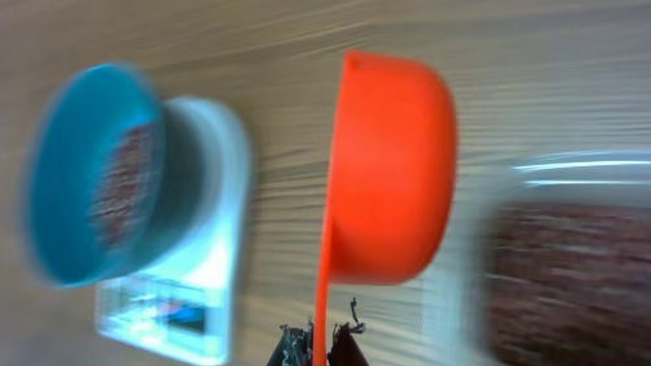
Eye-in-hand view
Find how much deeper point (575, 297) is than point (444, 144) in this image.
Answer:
With point (444, 144) set to zero depth, point (575, 297) sits at 121 mm.
